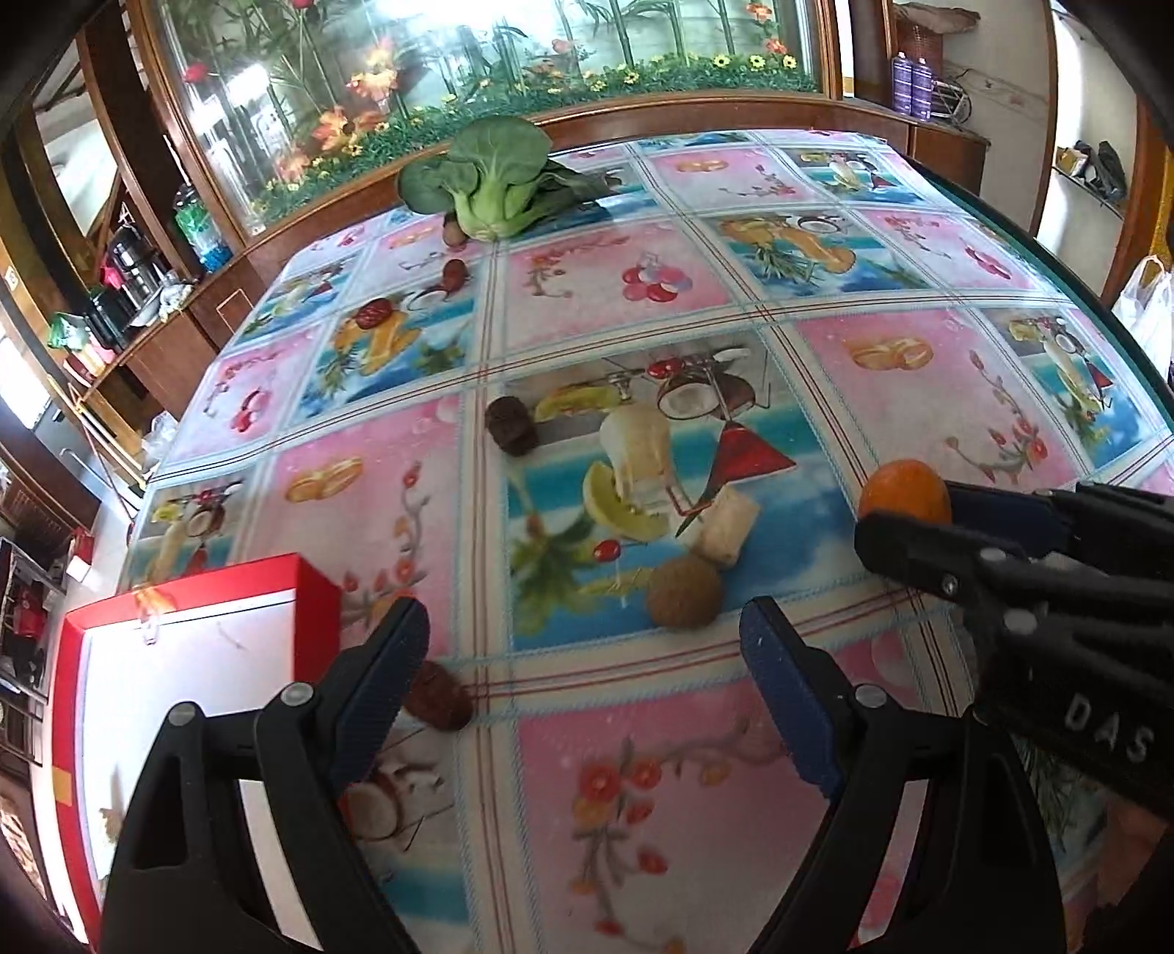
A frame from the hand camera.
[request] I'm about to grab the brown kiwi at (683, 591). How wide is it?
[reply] ~22mm
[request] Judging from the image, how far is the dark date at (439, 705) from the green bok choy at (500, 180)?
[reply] ~335mm
